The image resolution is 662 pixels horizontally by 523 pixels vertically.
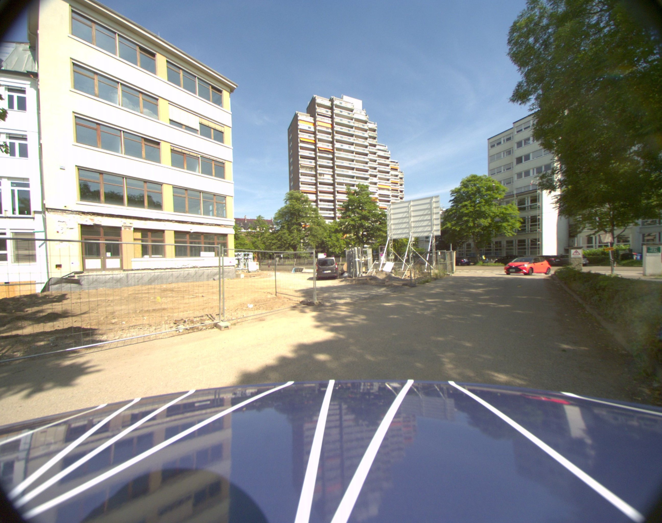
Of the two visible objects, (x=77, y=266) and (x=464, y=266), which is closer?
(x=77, y=266)

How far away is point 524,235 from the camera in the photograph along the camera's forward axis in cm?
3871

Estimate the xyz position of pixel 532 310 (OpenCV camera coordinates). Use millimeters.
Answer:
(5997, 1388, 6972)

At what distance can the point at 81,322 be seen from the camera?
23.2 feet

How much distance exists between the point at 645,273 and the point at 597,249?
1273 inches

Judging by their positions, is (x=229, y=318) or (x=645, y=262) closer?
(x=229, y=318)

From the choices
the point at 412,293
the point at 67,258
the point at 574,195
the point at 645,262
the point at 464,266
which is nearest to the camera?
the point at 574,195

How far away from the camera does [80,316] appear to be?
8.10 meters

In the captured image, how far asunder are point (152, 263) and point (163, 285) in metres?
5.10

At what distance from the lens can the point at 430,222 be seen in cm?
2075

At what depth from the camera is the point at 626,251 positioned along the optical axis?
29.7m

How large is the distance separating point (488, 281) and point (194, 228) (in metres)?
25.2

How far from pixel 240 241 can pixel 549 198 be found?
42696mm

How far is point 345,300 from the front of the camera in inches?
400

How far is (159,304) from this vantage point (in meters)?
9.22

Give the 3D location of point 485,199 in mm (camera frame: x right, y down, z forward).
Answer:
(21604, -9173, 32858)

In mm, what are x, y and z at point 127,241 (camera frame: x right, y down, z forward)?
(-16695, -1814, 18939)

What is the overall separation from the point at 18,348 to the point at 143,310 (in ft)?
12.4

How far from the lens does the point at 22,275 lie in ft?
62.7

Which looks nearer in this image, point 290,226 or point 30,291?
point 30,291

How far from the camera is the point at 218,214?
2779 cm

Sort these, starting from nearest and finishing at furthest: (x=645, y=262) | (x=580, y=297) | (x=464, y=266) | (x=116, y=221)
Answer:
(x=580, y=297)
(x=645, y=262)
(x=116, y=221)
(x=464, y=266)

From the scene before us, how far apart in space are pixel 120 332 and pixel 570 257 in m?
23.4
